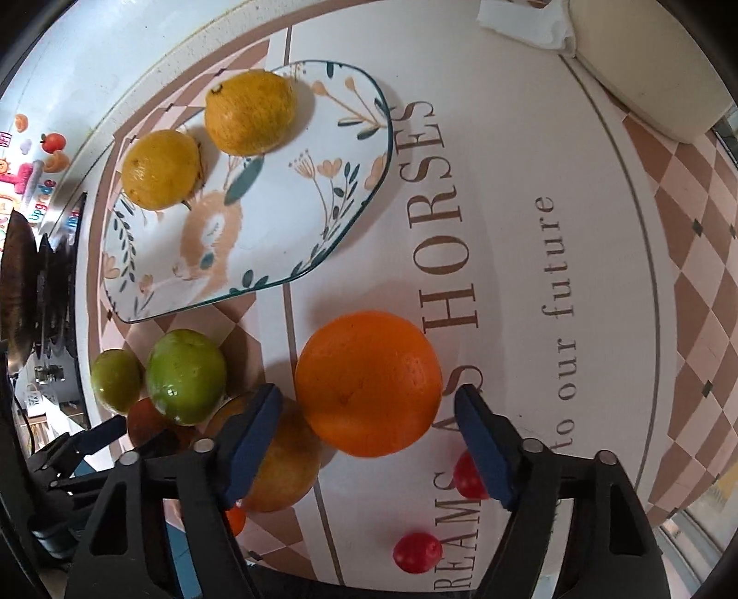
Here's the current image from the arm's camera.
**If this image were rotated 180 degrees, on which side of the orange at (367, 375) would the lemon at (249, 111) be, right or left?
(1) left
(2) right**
2

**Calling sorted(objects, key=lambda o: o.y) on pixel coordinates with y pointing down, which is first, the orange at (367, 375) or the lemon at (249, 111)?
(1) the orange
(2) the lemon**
2

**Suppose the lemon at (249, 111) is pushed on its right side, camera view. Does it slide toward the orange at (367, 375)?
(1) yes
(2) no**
2

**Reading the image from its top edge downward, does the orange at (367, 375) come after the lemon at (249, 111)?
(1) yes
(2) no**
1

